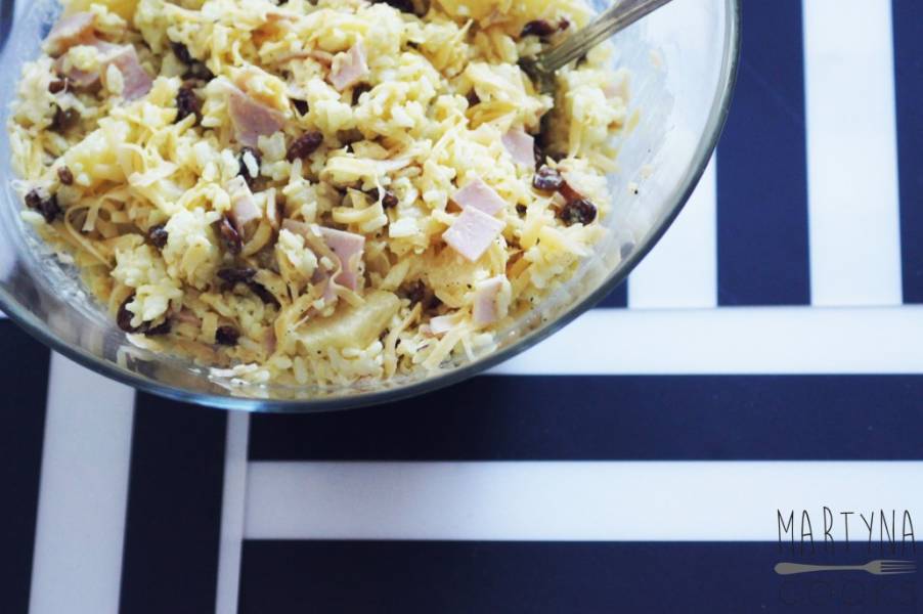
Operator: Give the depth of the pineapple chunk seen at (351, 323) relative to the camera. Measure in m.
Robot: 0.423 metres.
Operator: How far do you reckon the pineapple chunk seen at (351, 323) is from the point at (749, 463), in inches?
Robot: 6.1 inches.
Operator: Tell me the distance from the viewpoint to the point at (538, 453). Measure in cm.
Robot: 49.7 centimetres.
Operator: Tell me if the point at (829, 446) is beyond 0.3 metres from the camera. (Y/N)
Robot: Y.
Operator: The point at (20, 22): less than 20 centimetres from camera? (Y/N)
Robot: N.
